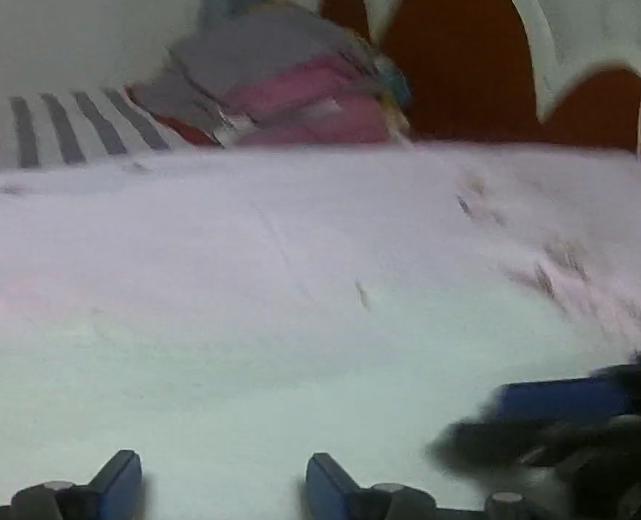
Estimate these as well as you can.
Prompt: Quick one: depth of the point at (224,327)? Give it in inches.
Response: 10.1

Prompt: Which one is closer to the lens, the point at (320,477) or the white garment at (209,380), in this image?
Response: point at (320,477)

Prompt: Of the point at (185,47) and the point at (537,280), which sits deeper in the scene?
Response: point at (185,47)

Prompt: Report the depth value at the point at (306,255). Give it in inches.
Response: 13.3

Prompt: Tell me the distance from the viewpoint to the point at (362,503). Give it in inches.
Response: 4.3

Prompt: Determine whether the point at (437,140) is located at a distance greater than 90 in from the camera.
Response: nope

